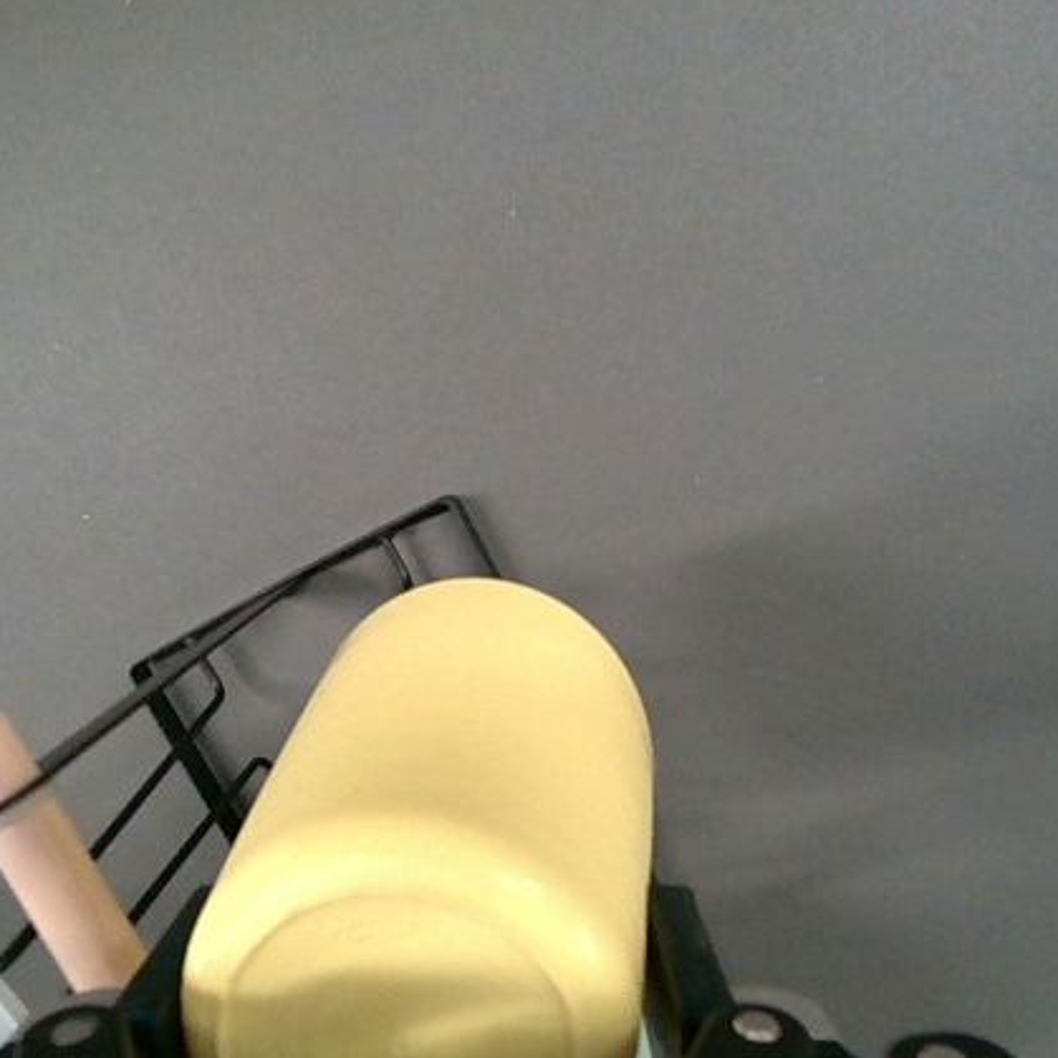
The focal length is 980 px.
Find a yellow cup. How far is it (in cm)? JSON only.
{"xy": [415, 968], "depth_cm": 11.3}
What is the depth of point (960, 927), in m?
0.343
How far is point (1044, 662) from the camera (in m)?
0.320
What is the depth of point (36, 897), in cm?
17.1
